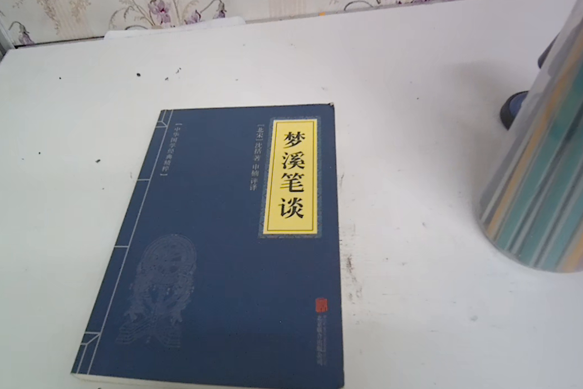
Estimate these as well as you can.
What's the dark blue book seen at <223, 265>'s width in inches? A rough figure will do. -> About 5 inches
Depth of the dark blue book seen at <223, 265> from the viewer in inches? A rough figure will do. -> About 8 inches
